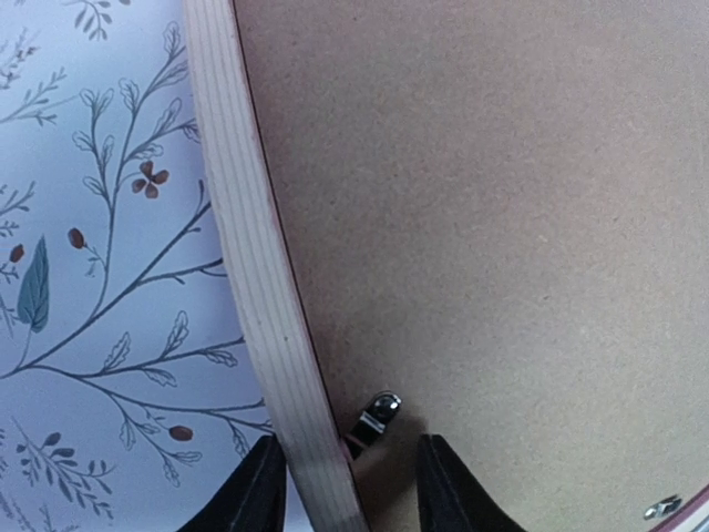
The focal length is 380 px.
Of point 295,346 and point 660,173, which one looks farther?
point 660,173

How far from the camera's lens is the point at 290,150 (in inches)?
4.03

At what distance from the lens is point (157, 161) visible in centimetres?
10.3

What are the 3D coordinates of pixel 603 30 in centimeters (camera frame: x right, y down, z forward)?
(10.2, -9.3, 10.9)

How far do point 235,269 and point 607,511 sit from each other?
169 millimetres

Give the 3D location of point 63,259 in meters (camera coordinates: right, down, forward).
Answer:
(-0.096, 0.000, 0.101)

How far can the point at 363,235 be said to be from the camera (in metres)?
0.102

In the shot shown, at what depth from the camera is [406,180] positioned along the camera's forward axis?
10.3cm

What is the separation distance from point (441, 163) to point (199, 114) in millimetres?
68

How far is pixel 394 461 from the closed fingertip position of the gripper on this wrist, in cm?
1.7

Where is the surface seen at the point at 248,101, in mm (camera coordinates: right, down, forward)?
(-27, -42, 91)

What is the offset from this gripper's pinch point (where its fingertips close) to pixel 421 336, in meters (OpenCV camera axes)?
(0.019, -0.031, 0.008)

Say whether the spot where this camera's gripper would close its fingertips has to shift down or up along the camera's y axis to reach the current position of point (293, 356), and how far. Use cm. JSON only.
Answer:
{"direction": "up", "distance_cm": 2.9}

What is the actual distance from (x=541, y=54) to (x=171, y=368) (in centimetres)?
16.1

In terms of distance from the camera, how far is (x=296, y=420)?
86 millimetres

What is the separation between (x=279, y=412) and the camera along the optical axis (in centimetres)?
8.6

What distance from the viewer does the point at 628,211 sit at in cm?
10.7

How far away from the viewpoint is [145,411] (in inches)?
4.03

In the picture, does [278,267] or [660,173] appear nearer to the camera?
[278,267]

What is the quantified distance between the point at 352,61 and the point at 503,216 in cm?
6.5

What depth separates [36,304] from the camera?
10.0cm

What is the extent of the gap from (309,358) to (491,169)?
7.4cm

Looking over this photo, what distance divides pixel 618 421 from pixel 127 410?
6.78 inches

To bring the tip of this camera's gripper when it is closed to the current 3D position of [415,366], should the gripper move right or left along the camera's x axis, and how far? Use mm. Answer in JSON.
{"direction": "right", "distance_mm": 18}
